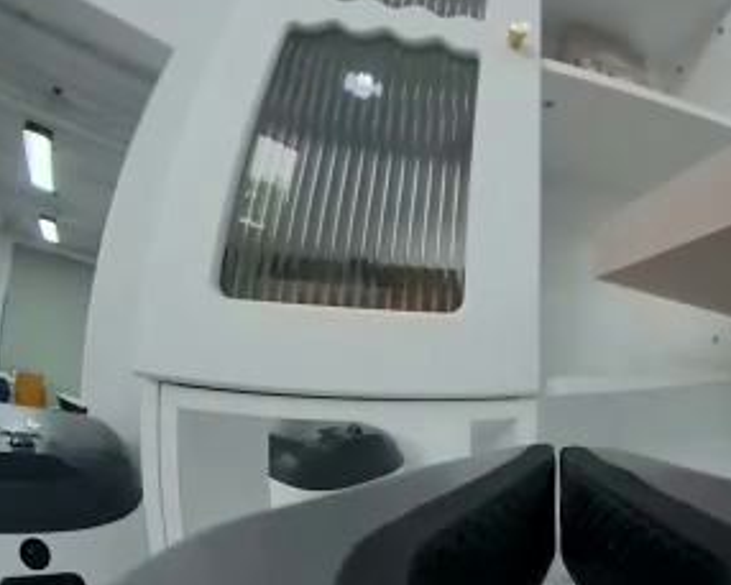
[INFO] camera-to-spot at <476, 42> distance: 31.2 cm.
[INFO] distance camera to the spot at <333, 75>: 32.2 cm.
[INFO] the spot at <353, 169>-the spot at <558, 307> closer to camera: The spot at <353, 169>.
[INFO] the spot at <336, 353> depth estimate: 28.2 cm.
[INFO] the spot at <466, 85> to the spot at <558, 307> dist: 35.5 cm.
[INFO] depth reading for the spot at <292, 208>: 30.7 cm.
